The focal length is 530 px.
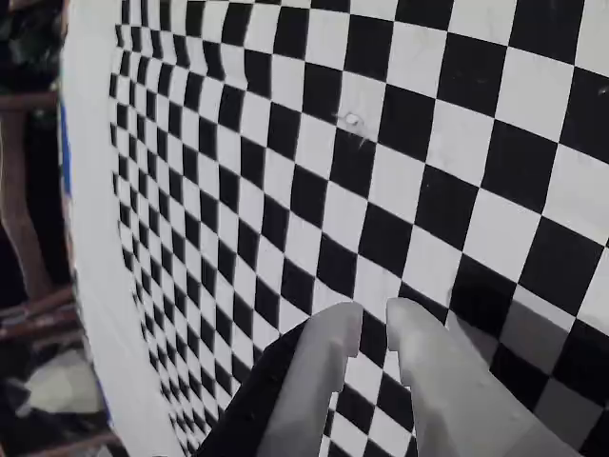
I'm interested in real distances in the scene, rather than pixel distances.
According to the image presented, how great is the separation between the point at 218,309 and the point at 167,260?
0.07 m

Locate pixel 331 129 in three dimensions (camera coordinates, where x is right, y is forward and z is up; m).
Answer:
(-0.004, 0.182, 0.033)

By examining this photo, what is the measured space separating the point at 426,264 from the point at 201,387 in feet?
0.78

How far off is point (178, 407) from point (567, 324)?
35.6cm

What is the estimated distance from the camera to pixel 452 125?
143 millimetres

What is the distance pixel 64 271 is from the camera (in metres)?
0.79

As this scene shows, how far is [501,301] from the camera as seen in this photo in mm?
142

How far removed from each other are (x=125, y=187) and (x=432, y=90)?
30.5 cm

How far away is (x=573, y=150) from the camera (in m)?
0.12

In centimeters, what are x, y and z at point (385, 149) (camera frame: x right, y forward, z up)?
(1.4, 16.4, 2.4)

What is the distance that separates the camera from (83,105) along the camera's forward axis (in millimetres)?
442

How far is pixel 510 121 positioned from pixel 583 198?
0.094ft

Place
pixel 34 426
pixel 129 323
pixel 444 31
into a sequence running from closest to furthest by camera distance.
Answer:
pixel 444 31 < pixel 129 323 < pixel 34 426

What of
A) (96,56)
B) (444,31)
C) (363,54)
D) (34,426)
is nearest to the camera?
(444,31)

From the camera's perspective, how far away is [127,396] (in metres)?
0.56

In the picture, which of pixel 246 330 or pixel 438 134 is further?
pixel 246 330

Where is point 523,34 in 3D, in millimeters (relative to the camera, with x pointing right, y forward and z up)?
(47, 119, 49)

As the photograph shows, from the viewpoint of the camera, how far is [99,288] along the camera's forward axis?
0.53 m

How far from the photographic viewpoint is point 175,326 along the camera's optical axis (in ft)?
1.15

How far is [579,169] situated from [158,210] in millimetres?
279

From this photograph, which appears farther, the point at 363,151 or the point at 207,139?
the point at 207,139

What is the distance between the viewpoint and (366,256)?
18.2cm
